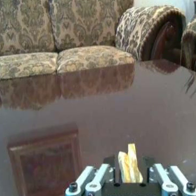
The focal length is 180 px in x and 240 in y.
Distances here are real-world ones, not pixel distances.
The estimated distance from the spot at (29, 91) to the spot at (125, 47) is 0.95 meters.
In camera coordinates, the spot at (53, 15) has a depth of 1.51 meters.
From the viewpoint, the spot at (17, 29) is farther than the spot at (153, 49) by approximately 0.37 meters.
Comparing the spot at (60, 14) and the spot at (29, 91), the more distant object is the spot at (60, 14).
In this image, the depth of the spot at (69, 44) is roughly 1.53 meters.
Relative to the camera, the spot at (125, 47) sits at a depth of 1.34 meters.
The distance of the spot at (153, 49) from the spot at (69, 44) is about 0.74 meters.
